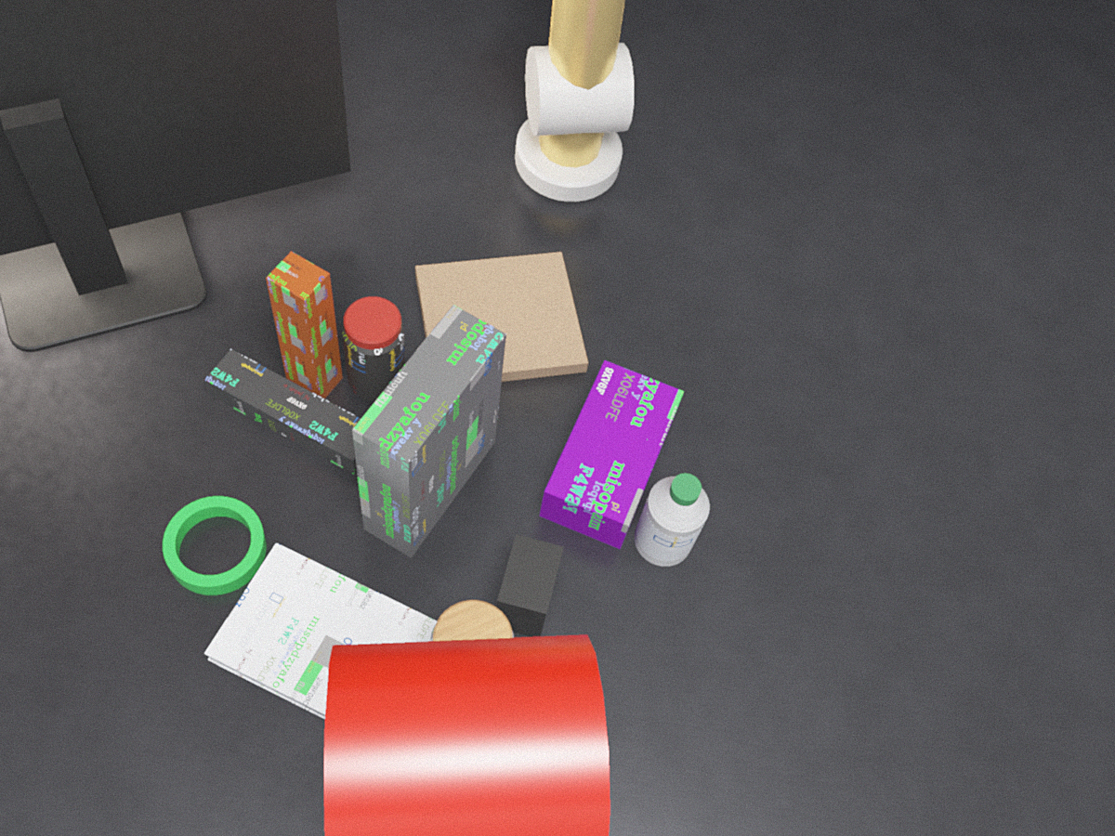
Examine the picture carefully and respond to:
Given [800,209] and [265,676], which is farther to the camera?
[800,209]

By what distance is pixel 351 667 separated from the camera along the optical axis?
502 millimetres

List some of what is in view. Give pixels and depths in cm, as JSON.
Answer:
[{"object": "box", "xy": [512, 307], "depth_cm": 135.8}]

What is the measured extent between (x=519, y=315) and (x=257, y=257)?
12.75 inches

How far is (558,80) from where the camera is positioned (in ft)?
4.382

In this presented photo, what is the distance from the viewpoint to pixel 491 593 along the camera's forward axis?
3.955 ft

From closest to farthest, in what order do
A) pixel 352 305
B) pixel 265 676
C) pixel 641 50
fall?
1. pixel 265 676
2. pixel 352 305
3. pixel 641 50

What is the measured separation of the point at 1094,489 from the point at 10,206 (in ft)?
4.062

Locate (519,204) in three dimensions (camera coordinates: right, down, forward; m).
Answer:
(-0.048, -0.270, 1.461)

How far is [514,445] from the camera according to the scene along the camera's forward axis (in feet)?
4.242

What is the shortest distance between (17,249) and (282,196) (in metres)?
0.315

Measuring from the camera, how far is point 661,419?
125.5cm

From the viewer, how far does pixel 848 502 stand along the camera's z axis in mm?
1300

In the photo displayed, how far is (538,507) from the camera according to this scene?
1.259m

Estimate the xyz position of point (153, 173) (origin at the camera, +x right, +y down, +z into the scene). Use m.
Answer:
(-0.434, -0.263, 1.242)

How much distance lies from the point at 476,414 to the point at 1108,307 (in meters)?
0.859

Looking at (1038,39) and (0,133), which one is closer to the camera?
(0,133)

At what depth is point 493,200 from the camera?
1461 mm
